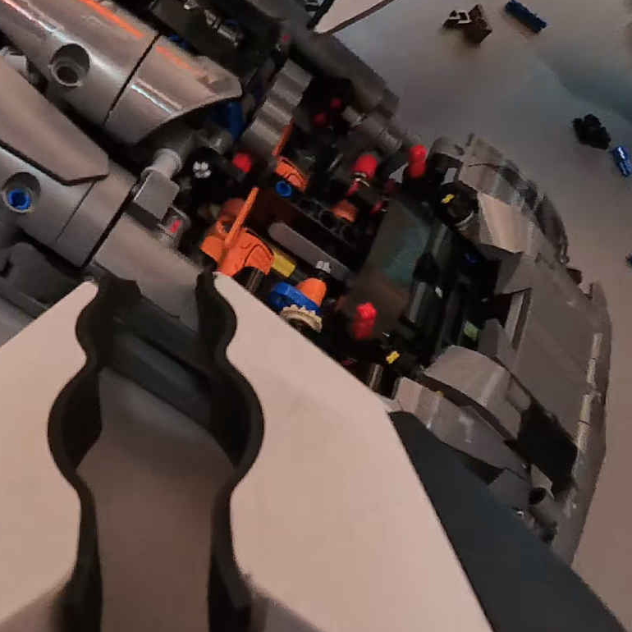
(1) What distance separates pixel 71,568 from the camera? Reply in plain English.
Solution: The depth is 66 mm.
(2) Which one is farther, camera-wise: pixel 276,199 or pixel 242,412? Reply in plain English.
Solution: Pixel 276,199 lies farther out.
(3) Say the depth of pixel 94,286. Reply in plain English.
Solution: Maybe 118 mm.
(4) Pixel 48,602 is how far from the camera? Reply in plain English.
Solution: 62 mm, roughly.
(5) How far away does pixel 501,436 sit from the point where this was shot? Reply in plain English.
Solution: Its depth is about 191 mm.
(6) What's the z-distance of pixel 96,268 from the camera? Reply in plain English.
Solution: About 142 mm.
